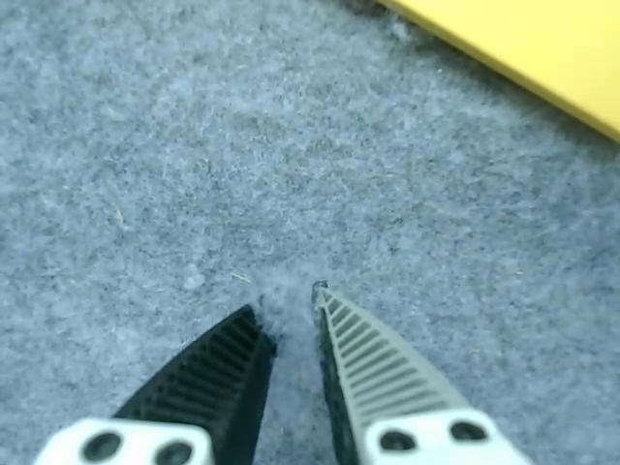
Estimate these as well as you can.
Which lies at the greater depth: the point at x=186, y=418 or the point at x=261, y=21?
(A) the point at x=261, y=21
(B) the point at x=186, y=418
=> A
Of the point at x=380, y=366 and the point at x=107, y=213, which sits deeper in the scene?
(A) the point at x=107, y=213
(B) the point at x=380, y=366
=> A
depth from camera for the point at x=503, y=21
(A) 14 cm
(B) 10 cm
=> B
